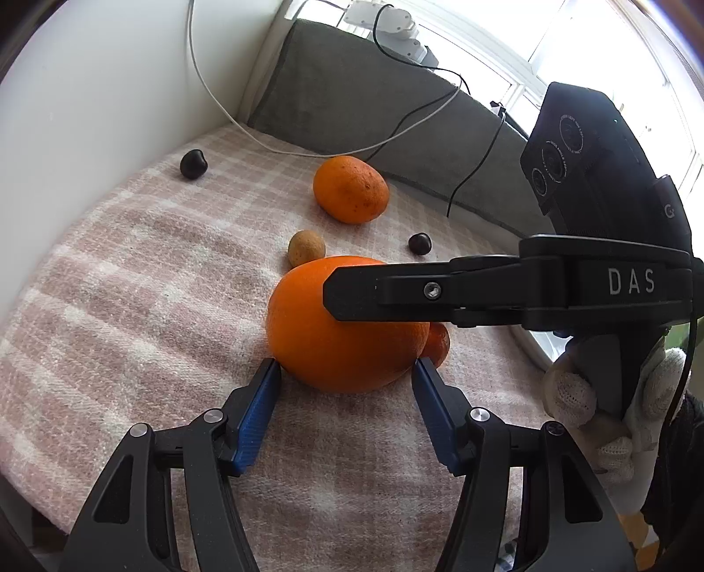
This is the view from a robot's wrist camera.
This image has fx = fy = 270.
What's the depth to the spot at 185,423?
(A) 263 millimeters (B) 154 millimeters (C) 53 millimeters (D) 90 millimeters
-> D
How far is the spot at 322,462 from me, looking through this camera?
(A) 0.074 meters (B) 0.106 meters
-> B
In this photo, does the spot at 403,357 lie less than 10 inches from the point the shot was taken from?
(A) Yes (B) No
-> A
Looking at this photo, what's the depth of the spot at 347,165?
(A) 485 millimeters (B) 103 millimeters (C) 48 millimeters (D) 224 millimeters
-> D
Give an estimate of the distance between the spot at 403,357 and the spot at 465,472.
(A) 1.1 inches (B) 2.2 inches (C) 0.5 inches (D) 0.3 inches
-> B
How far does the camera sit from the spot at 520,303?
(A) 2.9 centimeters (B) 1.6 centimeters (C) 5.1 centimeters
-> C
